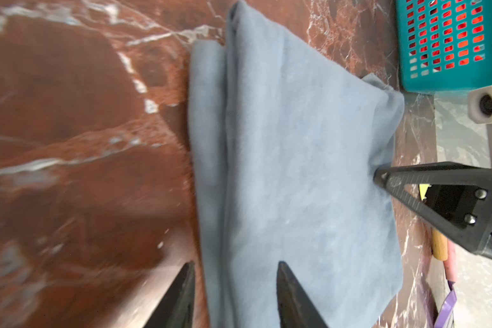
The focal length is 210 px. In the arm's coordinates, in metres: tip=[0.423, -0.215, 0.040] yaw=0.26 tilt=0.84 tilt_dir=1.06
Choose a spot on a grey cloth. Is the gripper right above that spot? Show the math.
Grey cloth: at (292, 127)
Spot straight below the gripper: (208, 261)
Offset right in the image ≈ 0.043 m
Offset up in the image ≈ 0.067 m
Image right, in the arm's axes = (cos(yaw), sin(yaw)) = (cos(0.26), sin(0.26)) = (0.966, 0.257)
Image up, in the arm's axes = (-sin(yaw), cos(yaw)) = (-0.257, 0.966)
Move = offset right × image right + offset up × image up = 0.043 × (0.966, 0.257) + 0.067 × (-0.257, 0.966) = (0.024, 0.076) m
Target = tip + move = (0.423, -0.215) + (0.024, 0.076) = (0.447, -0.139) m
Length of the move = √(0.024² + 0.076²) = 0.080 m
Lined up (within 0.02 m)? 0.080 ≥ 0.02, so no
